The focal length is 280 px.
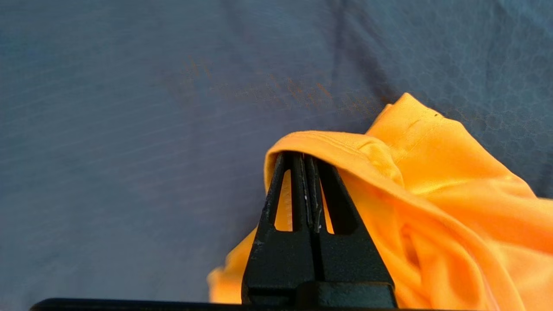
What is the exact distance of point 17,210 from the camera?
0.668ft

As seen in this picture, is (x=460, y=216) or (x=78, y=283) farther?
(x=78, y=283)

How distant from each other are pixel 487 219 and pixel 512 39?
9.7 cm

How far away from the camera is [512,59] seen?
5.81 inches

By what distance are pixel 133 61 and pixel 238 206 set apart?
119 mm

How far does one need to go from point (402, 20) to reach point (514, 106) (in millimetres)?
76

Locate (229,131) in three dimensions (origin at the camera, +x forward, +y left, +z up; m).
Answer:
(0.176, 0.031, 0.016)

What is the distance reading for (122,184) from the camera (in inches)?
7.47

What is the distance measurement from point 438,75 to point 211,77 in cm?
13.3

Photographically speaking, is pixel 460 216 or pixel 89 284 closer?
pixel 460 216

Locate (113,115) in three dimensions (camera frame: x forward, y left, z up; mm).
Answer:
(189, 112, 29)

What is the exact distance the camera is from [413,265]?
5.49 inches

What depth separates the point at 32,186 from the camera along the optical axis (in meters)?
0.201

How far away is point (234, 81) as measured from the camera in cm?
17.3

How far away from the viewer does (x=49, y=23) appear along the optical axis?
7.59 inches

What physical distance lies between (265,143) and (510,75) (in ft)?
0.456

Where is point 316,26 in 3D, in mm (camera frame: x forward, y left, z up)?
(163, -23, 77)

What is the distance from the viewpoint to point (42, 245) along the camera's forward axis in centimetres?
20.3

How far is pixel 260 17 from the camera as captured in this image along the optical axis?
0.168 metres

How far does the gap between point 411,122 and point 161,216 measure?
163 mm

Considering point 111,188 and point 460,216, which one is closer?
point 460,216
